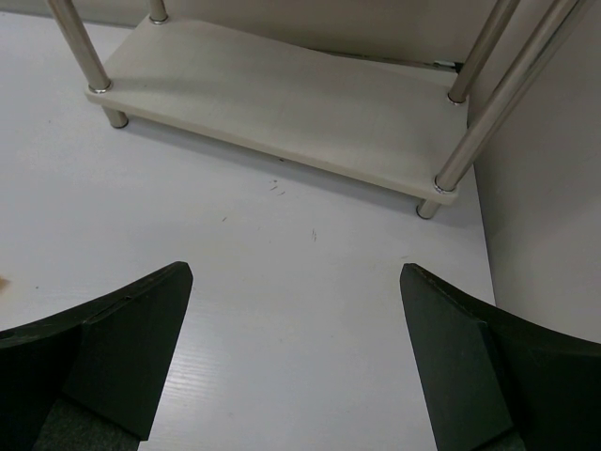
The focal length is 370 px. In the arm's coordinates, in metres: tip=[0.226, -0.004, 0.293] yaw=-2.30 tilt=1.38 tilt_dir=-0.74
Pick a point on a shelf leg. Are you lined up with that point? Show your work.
Shelf leg: pixel (66, 14)
Where the gripper would land if lowered vertically: (285, 369)
Gap right in the image ≈ -0.248 m
Gap up in the image ≈ 0.327 m
Image right, in the arm's axes = (cos(yaw), sin(yaw)) = (cos(-2.30), sin(-2.30)) = (-0.666, -0.746)
Image up, in the arm's axes = (-sin(yaw), cos(yaw)) = (0.746, -0.666)
Move = gap right * image right + gap up * image up = -0.248 * (-0.666, -0.746) + 0.327 * (0.746, -0.666) = (0.409, -0.033) m
Goal = tip + move = (0.226, -0.004) + (0.409, -0.033) = (0.635, -0.037) m
Length of the move = sqrt(0.409^2 + (-0.033)^2) = 0.410 m
Lined up (within 0.02 m)? 0.410 >= 0.02, so no
